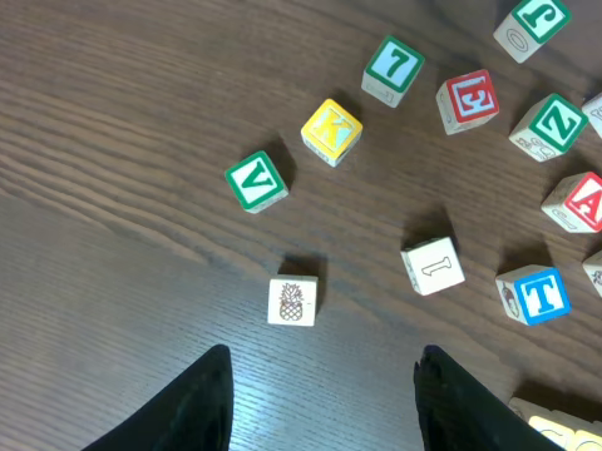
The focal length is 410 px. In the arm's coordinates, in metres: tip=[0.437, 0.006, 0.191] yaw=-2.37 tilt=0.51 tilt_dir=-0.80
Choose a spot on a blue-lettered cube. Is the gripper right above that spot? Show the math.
Blue-lettered cube: pixel (534, 298)
Where the gripper would land: (319, 293)
Offset right in the picture ≈ 0.139 m
Offset up in the picture ≈ -0.004 m
Picture right, in the arm's axes = (cos(yaw), sin(yaw)) = (cos(-2.37), sin(-2.37)) = (-0.717, -0.697)
Picture up, in the arm's axes = (-sin(yaw), cos(yaw)) = (0.697, -0.717)
Move = offset right * picture right + offset up * picture up = 0.139 * (-0.717, -0.697) + (-0.004) * (0.697, -0.717) = (-0.102, -0.094) m
Target = tip + move = (0.437, 0.006) + (-0.102, -0.094) = (0.335, -0.088) m
Length of the move = sqrt((-0.102)^2 + (-0.094)^2) = 0.139 m
Lined up (within 0.02 m)? 0.139 >= 0.02, so no
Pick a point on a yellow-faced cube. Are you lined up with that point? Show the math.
Yellow-faced cube: pixel (334, 129)
Where the gripper would land: (319, 293)
Offset right in the picture ≈ 0.010 m
Offset up in the picture ≈ 0.106 m
Picture right, in the arm's axes = (cos(yaw), sin(yaw)) = (cos(-2.37), sin(-2.37)) = (-0.717, -0.697)
Picture up, in the arm's axes = (-sin(yaw), cos(yaw)) = (0.697, -0.717)
Move = offset right * picture right + offset up * picture up = 0.010 * (-0.717, -0.697) + 0.106 * (0.697, -0.717) = (0.067, -0.083) m
Target = tip + move = (0.437, 0.006) + (0.067, -0.083) = (0.504, -0.077) m
Length of the move = sqrt(0.067^2 + (-0.083)^2) = 0.107 m
Lined up (within 0.02 m)? 0.107 >= 0.02, so no
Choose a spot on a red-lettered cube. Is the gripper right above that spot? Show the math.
Red-lettered cube: pixel (467, 95)
Where the gripper would land: (319, 293)
Offset right in the picture ≈ 0.096 m
Offset up in the picture ≈ 0.129 m
Picture right, in the arm's axes = (cos(yaw), sin(yaw)) = (cos(-2.37), sin(-2.37)) = (-0.717, -0.697)
Picture up, in the arm's axes = (-sin(yaw), cos(yaw)) = (0.697, -0.717)
Move = offset right * picture right + offset up * picture up = 0.096 * (-0.717, -0.697) + 0.129 * (0.697, -0.717) = (0.021, -0.159) m
Target = tip + move = (0.437, 0.006) + (0.021, -0.159) = (0.458, -0.153) m
Length of the move = sqrt(0.021^2 + (-0.159)^2) = 0.160 m
Lined up (within 0.02 m)? 0.160 >= 0.02, so no
